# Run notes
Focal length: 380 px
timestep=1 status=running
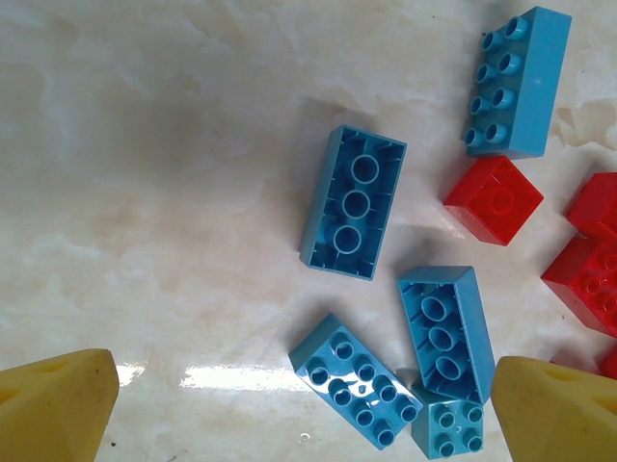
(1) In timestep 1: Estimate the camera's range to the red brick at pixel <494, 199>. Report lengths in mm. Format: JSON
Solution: {"answer_mm": 182}
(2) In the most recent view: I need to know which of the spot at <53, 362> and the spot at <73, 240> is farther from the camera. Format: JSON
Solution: {"answer": "spot at <73, 240>"}
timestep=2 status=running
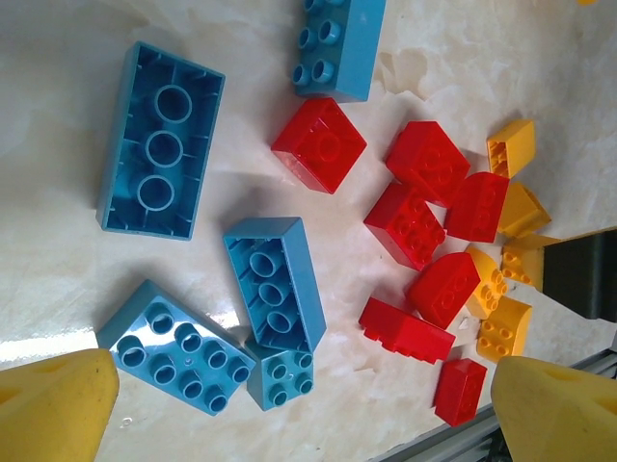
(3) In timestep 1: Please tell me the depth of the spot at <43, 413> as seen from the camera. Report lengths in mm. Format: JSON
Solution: {"answer_mm": 70}
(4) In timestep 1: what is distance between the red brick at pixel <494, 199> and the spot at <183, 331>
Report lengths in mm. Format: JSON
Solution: {"answer_mm": 162}
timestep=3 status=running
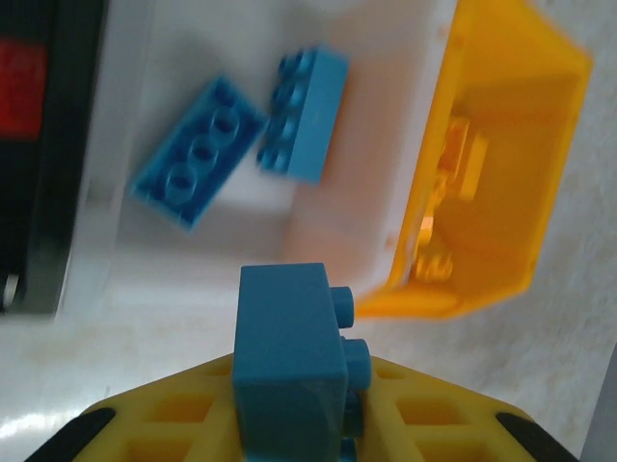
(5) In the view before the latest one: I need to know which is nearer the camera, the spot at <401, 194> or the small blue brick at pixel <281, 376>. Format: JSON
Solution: {"answer": "small blue brick at pixel <281, 376>"}
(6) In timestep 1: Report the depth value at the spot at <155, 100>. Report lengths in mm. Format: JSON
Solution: {"answer_mm": 169}
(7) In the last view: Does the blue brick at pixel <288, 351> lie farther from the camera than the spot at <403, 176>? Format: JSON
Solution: {"answer": false}
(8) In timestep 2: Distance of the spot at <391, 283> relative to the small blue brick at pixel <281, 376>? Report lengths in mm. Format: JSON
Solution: {"answer_mm": 105}
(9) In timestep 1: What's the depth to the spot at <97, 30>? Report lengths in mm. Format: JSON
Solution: {"answer_mm": 162}
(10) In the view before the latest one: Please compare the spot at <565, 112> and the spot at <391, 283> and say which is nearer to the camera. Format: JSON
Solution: {"answer": "spot at <391, 283>"}
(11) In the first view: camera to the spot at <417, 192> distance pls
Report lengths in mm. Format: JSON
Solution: {"answer_mm": 197}
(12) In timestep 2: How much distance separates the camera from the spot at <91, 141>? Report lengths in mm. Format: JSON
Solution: {"answer_mm": 140}
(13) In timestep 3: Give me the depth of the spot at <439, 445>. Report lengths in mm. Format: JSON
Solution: {"answer_mm": 58}
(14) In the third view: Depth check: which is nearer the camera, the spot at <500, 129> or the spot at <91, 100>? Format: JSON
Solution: {"answer": "spot at <91, 100>"}
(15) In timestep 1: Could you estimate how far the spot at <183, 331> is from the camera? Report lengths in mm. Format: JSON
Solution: {"answer_mm": 182}
